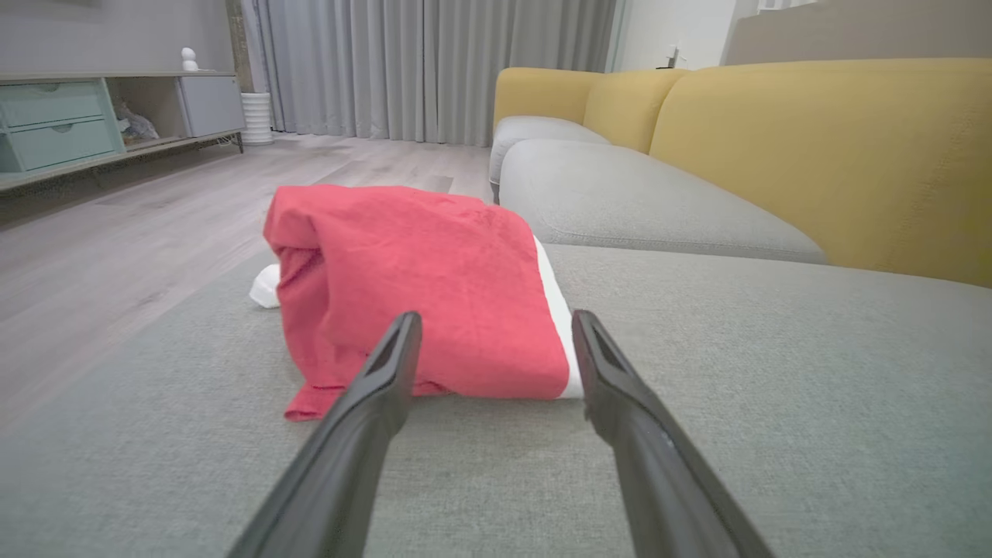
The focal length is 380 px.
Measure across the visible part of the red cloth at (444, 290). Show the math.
Real size ~ 16.7 cm
Endpoints: (280, 304), (541, 282)
Apparent size = sqrt((541 - 280)**2 + (304 - 282)**2) = 262 px
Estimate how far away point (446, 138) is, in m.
3.505
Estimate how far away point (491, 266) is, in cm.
24.9
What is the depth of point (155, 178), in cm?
187.0
